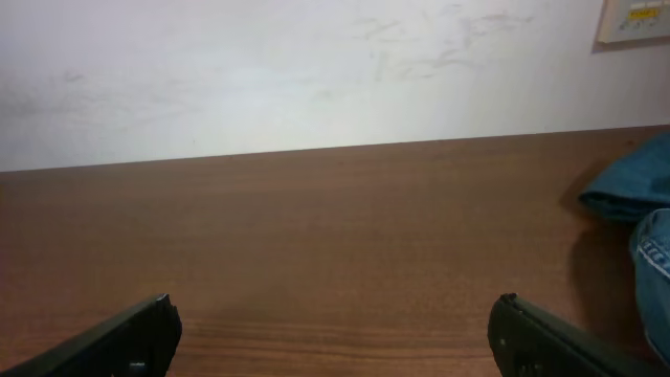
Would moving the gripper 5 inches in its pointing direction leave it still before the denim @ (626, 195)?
yes
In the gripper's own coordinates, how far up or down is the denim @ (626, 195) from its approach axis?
down: 2.8 inches
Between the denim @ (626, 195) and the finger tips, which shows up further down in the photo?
the finger tips
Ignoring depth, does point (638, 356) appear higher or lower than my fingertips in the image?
lower
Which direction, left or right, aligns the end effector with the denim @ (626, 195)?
right
